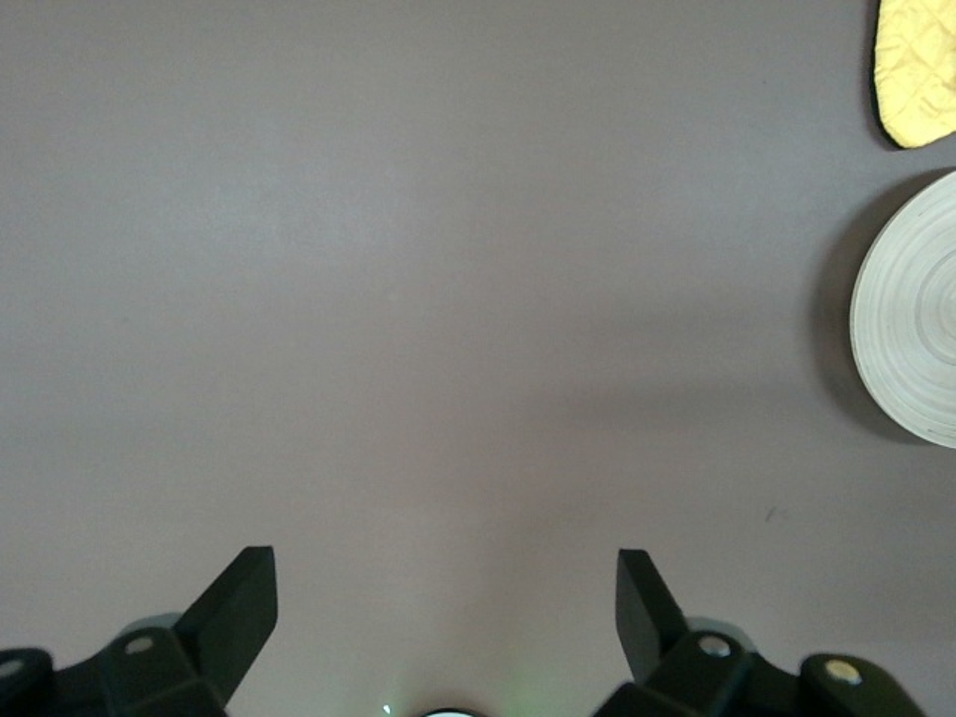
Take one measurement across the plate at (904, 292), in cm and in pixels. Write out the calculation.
Real size ≈ 23.3 cm
Opposite edges: (902, 206), (902, 426)
Size in the image = 426 - 206 = 220 px
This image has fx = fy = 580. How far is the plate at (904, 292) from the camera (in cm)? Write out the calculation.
Distance = focal length · real size / size in the image = 580 · 23.3 / 220 = 61.4 cm
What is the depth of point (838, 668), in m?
0.096
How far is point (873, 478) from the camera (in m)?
0.662
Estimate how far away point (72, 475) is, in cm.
65.5
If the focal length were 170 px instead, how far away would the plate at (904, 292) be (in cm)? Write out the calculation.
Distance = focal length · real size / size in the image = 170 · 23.3 / 220 = 18.0 cm
